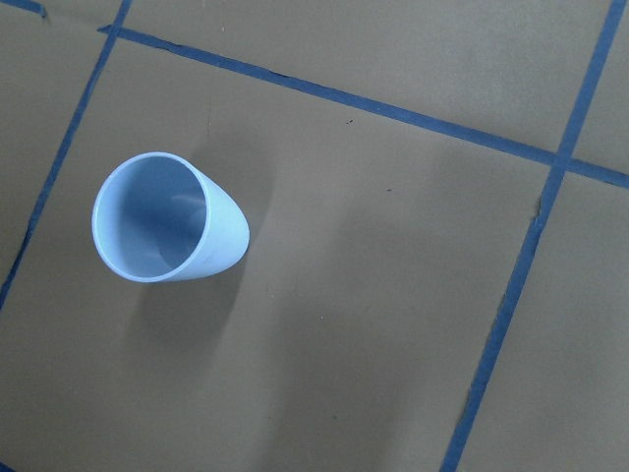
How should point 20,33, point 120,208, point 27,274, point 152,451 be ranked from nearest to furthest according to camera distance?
1. point 120,208
2. point 152,451
3. point 27,274
4. point 20,33

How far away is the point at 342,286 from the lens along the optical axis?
13.68 inches

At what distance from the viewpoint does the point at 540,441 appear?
30.8 centimetres

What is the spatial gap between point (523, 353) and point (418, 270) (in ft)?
0.30

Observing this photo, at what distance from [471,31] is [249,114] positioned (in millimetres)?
188

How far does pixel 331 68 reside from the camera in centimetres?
37.1

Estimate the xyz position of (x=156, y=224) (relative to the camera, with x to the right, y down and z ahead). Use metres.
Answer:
(-0.118, -0.007, 0.338)

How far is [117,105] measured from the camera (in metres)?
0.41

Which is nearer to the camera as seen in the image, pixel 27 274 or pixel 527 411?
pixel 527 411

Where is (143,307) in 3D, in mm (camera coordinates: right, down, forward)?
(-143, 60, 377)

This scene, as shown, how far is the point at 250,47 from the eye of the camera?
0.39 metres

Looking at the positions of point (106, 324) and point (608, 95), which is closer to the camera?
point (608, 95)

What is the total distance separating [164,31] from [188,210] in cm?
17.5

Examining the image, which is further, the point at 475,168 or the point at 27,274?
the point at 27,274

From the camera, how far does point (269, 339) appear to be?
0.35 m

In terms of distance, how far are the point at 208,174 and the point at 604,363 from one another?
0.33m

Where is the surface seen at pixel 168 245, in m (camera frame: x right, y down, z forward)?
(-0.112, 0.008, 0.345)

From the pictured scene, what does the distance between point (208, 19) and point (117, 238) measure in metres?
0.22

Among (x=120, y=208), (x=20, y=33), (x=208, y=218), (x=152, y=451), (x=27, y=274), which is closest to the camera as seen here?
(x=208, y=218)

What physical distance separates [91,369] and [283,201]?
0.21 metres

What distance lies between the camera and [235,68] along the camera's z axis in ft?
1.28

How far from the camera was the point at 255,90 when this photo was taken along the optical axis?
0.38 metres

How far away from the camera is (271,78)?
1.250 ft
